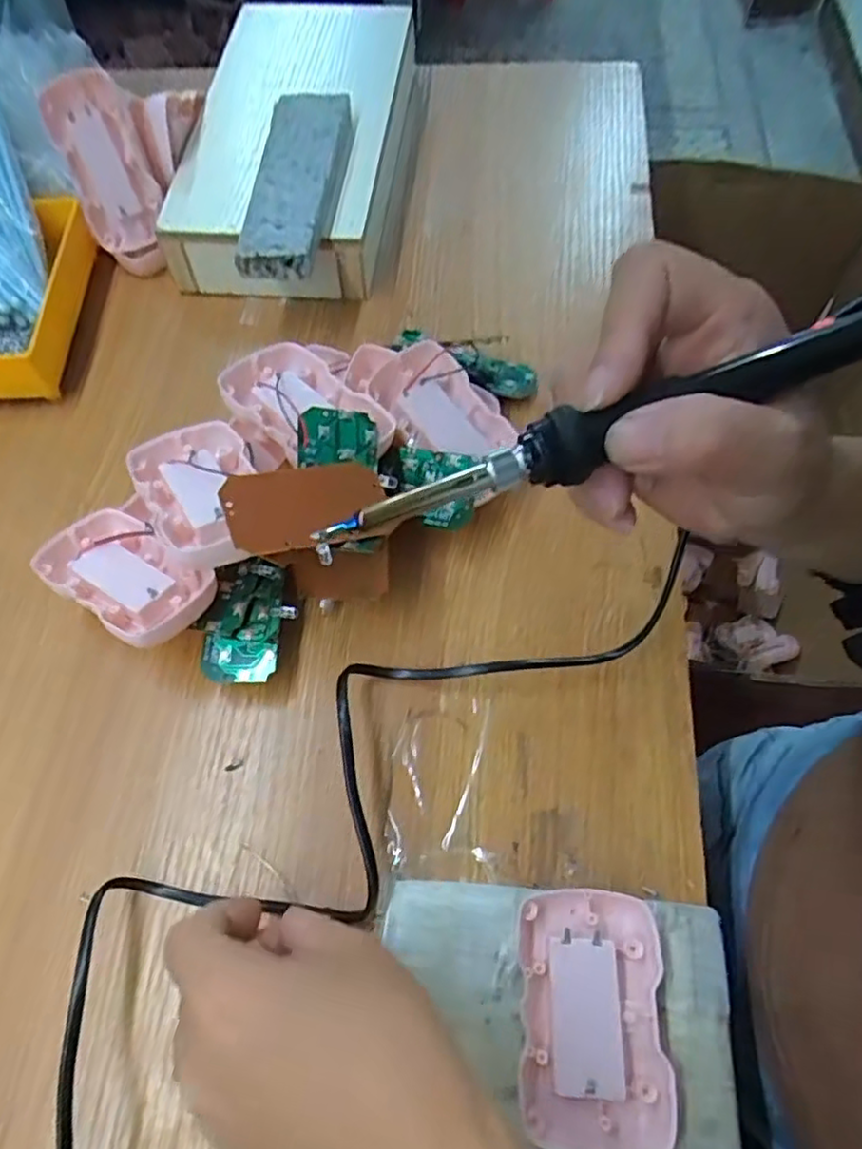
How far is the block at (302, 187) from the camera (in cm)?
40.9
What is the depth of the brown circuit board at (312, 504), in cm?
29.3
